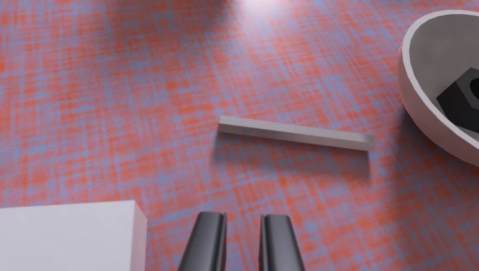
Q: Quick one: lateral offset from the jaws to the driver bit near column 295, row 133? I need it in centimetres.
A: right: 2.1
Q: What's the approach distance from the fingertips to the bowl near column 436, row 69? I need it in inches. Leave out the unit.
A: 3.5
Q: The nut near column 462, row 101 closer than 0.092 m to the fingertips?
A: No.
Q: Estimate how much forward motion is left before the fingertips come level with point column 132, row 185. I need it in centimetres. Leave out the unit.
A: 2.5
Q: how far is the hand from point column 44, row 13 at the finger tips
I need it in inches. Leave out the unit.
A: 6.0
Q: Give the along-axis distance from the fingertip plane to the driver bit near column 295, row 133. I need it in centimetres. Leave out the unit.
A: 4.6
